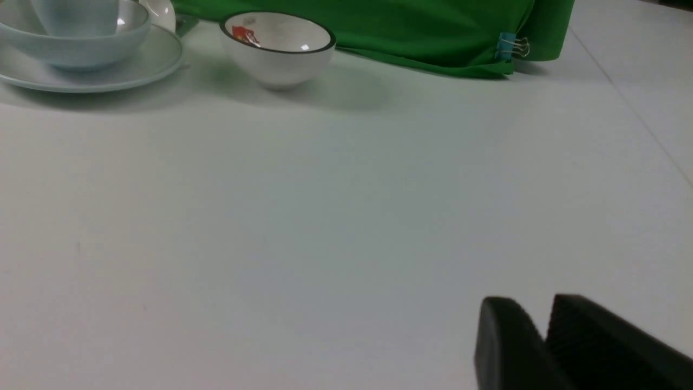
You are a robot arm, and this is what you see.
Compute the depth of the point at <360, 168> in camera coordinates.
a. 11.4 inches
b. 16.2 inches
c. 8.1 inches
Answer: b
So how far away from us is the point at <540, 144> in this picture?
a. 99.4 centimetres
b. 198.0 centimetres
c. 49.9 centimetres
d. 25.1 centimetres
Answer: c
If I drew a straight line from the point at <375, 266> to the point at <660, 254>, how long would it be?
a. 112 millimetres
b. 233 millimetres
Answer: b
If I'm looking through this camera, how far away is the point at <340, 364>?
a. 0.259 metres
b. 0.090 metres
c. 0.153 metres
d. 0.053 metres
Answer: a
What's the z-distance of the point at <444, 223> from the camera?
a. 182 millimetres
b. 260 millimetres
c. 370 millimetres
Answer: c
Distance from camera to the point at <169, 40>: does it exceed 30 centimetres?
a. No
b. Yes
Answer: b
